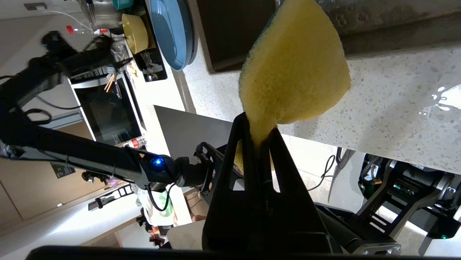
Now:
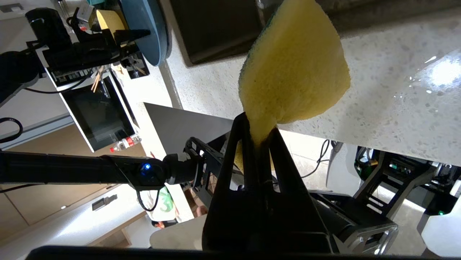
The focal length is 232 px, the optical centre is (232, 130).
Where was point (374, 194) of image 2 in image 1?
[377, 213]
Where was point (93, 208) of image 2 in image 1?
[89, 208]
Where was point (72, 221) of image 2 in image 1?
[66, 220]
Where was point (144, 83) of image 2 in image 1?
[158, 86]
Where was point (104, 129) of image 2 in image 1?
[111, 128]
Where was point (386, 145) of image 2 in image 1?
[409, 157]
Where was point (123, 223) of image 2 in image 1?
[117, 226]
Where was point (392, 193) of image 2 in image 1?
[395, 214]
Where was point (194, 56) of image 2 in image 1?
[217, 64]
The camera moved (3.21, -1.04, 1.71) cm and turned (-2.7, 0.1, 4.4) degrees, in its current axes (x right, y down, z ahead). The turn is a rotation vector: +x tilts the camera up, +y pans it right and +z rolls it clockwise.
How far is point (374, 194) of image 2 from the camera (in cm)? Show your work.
Match in image 1: (377, 213)
Lens distortion: small
With the camera's turn undone = (377, 213) rotated by (2.7, -0.1, -4.4) degrees = (380, 190)
Shift in x = 380 - 374 = 6 px, too small to triangulate
Estimated depth ~ 82.9 cm
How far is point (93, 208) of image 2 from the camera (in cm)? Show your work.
Match in image 1: (89, 208)
Lens distortion: small
With the camera's turn undone = (89, 208) rotated by (2.7, -0.1, -4.4) degrees = (97, 207)
Shift in x = 97 - 93 = 4 px, too small to triangulate
Estimated depth ~ 280.8 cm
